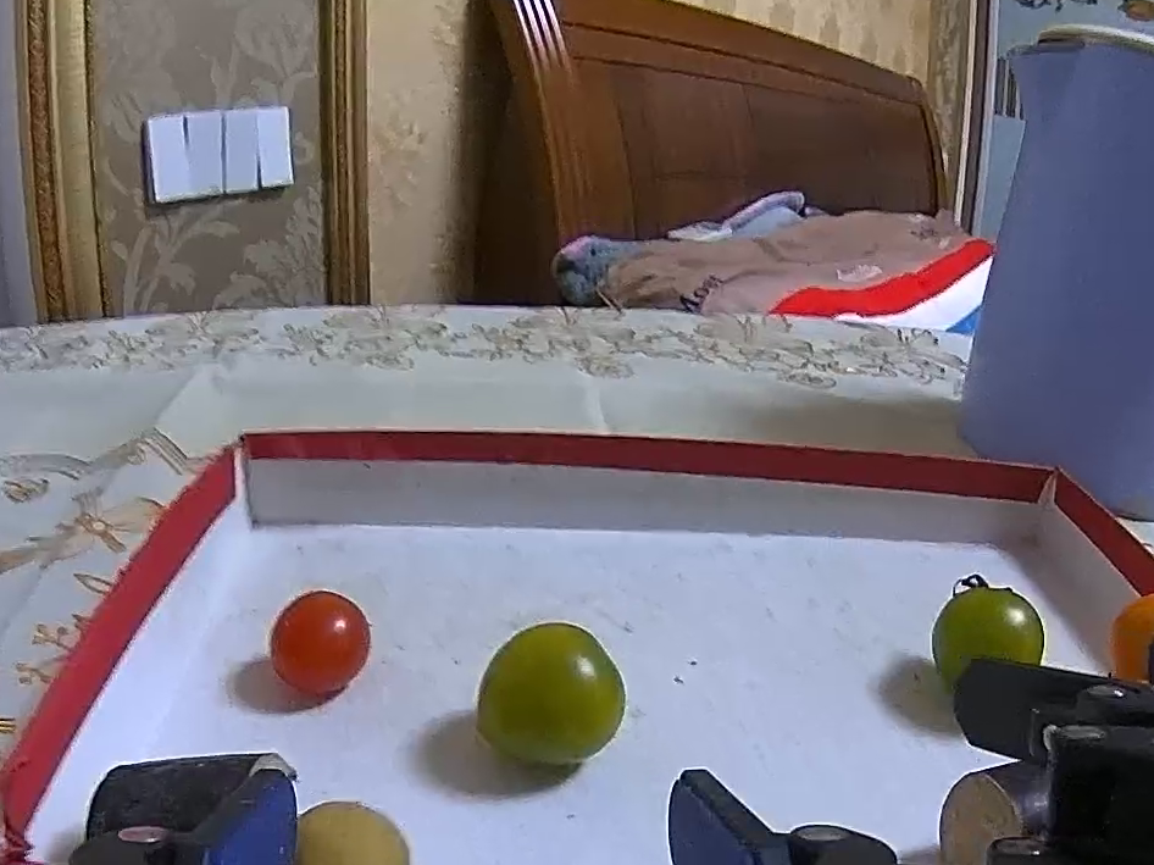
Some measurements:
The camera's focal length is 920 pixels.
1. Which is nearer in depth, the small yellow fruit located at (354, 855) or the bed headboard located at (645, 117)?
the small yellow fruit
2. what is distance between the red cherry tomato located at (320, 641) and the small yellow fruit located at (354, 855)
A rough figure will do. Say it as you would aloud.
eight centimetres
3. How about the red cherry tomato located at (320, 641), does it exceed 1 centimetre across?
yes
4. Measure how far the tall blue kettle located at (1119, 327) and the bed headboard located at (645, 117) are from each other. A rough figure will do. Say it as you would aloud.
one hundred eight centimetres
